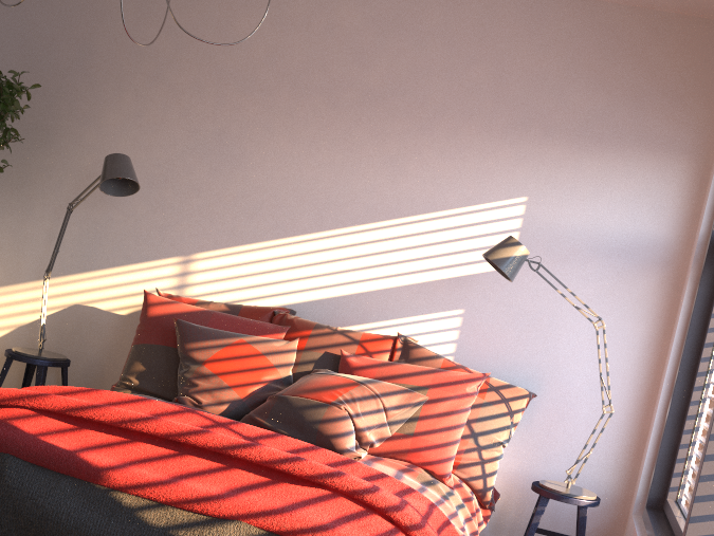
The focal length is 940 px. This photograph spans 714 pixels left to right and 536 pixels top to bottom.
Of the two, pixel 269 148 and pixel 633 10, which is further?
pixel 269 148

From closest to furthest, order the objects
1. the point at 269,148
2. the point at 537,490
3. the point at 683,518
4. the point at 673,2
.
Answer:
the point at 683,518 < the point at 537,490 < the point at 673,2 < the point at 269,148

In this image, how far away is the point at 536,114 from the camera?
4.91 meters

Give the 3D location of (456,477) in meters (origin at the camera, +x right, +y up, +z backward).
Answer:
(0.46, -0.98, -4.30)

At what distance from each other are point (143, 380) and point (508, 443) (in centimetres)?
179

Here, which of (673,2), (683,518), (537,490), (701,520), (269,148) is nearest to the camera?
(701,520)

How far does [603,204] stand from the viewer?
4.80 metres

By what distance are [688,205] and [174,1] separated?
9.86 feet

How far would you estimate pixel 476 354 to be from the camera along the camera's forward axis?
16.1ft

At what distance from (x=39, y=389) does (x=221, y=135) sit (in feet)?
6.85

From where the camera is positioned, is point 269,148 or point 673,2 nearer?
point 673,2

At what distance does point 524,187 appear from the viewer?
490cm

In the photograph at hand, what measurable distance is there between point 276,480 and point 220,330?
62.4 inches

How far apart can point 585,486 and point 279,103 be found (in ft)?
8.64

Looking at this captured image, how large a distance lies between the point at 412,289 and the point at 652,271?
1251 millimetres

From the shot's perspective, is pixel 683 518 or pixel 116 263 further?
pixel 116 263

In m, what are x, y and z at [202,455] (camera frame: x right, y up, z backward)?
(-0.52, -0.63, -3.17)

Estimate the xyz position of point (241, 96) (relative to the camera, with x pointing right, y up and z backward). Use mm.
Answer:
(-624, 928, -5314)

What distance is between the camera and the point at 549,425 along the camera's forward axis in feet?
15.7

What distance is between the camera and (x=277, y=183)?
17.2 feet

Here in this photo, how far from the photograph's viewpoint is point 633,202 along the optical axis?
4761 mm

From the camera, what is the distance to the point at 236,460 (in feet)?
10.4

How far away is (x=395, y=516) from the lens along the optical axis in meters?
2.93
